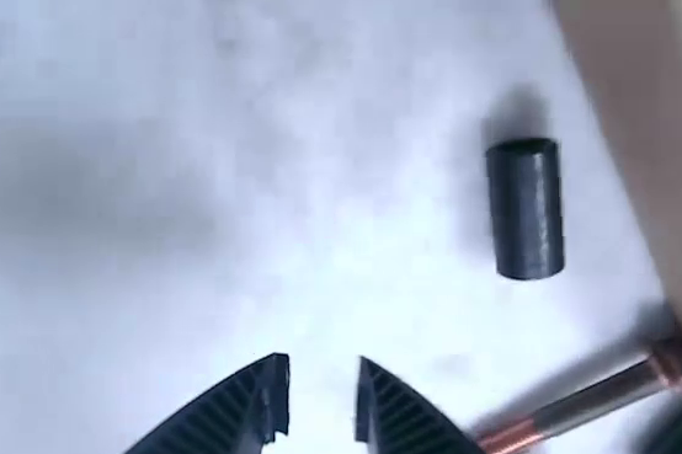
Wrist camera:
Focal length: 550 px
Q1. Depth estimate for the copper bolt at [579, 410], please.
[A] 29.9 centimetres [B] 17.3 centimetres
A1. [B] 17.3 centimetres

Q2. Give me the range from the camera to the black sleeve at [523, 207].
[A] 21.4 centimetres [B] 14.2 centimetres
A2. [B] 14.2 centimetres

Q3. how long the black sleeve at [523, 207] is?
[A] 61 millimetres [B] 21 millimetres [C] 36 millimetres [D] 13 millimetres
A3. [C] 36 millimetres

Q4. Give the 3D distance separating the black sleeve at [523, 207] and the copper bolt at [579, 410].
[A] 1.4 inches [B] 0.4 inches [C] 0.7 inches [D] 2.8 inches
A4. [D] 2.8 inches

